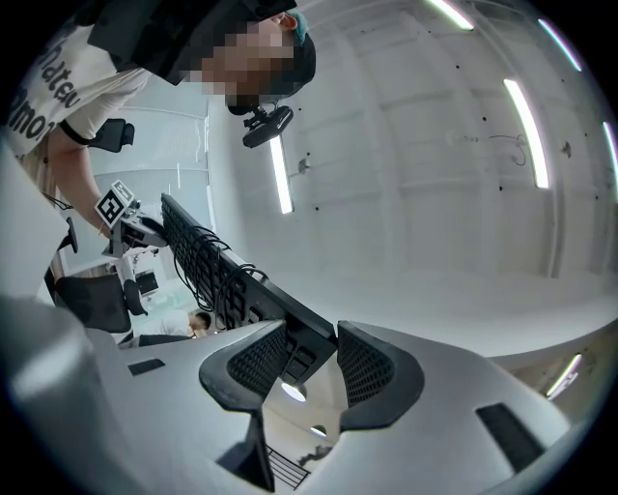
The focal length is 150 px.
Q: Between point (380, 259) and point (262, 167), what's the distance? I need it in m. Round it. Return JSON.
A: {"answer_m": 3.08}
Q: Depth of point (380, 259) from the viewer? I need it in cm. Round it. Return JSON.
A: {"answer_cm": 225}
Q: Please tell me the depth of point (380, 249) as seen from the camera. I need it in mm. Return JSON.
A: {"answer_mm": 2241}
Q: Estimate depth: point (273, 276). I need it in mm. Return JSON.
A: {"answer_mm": 3277}
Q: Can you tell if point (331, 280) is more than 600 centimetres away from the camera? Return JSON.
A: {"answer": false}
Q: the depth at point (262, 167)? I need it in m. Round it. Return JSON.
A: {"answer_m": 2.94}
